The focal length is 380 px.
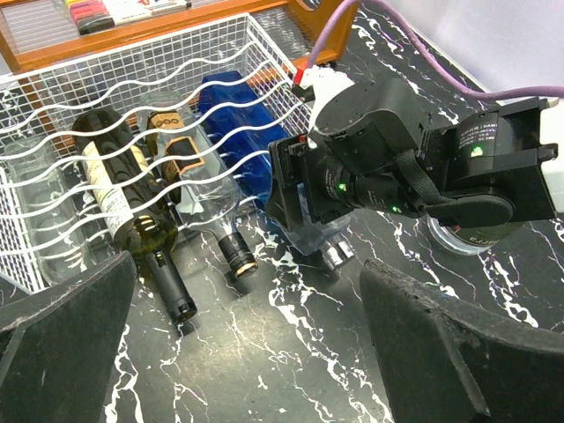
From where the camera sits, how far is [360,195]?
0.348 meters

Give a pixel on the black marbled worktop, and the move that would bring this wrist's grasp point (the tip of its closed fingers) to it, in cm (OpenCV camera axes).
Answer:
(307, 353), offset (4.3, 14.4, 28.9)

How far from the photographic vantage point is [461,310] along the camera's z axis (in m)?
0.093

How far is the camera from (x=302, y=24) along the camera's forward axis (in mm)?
719

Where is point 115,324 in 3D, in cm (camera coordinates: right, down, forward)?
(-5.7, 3.9, 12.5)

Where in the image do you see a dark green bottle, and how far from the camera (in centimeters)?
(122,189), 41.6 centimeters

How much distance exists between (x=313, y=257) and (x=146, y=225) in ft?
0.697

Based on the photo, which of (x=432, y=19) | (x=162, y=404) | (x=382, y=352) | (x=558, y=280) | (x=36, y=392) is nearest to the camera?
(x=36, y=392)

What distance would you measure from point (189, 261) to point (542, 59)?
2.150ft

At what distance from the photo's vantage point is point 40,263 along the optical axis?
0.413 meters

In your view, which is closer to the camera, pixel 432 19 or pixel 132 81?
pixel 132 81

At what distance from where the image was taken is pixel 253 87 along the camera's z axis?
531 millimetres

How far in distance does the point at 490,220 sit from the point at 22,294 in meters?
0.481

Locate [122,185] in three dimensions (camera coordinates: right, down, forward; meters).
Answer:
(-0.178, -0.029, 0.410)

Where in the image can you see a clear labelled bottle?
[189, 173]

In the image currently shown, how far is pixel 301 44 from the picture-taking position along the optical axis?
707 millimetres

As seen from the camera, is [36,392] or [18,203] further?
[18,203]

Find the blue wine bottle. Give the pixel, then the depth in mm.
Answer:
(237, 100), 502 mm

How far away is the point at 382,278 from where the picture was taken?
0.412 feet

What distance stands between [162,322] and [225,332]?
7.3 cm

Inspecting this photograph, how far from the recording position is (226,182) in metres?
0.465
